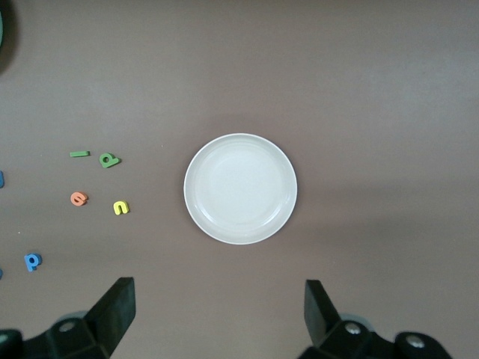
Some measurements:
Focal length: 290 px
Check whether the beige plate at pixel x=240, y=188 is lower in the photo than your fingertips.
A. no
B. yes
A
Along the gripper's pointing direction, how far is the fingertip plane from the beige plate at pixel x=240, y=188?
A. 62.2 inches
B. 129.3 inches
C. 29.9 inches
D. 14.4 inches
D
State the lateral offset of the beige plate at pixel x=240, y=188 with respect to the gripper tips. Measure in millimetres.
13 millimetres to the right.
